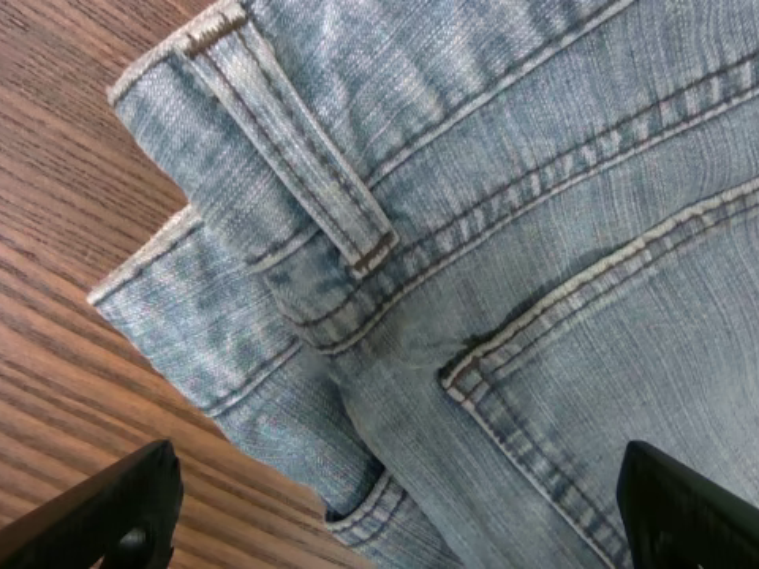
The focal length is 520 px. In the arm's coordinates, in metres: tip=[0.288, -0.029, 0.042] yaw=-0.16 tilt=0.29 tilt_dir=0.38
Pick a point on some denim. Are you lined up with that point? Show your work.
Denim: pixel (527, 253)
Where the gripper would land: (375, 405)
Gap right in the picture ≈ 0.037 m
Gap up in the picture ≈ 0.032 m
Picture right, in the arm's axes = (cos(yaw), sin(yaw)) = (cos(-0.16), sin(-0.16)) = (0.987, -0.159)
Picture up, in the arm's axes = (-sin(yaw), cos(yaw)) = (0.159, 0.987)
Move = gap right · picture right + gap up · picture up = 0.037 · (0.987, -0.159) + 0.032 · (0.159, 0.987) = (0.042, 0.026) m
Goal = tip + move = (0.288, -0.029) + (0.042, 0.026) = (0.330, -0.003) m
Distance to move = √(0.042² + 0.026²) = 0.049 m
Lined up (within 0.02 m)? 0.049 ≥ 0.02, so no
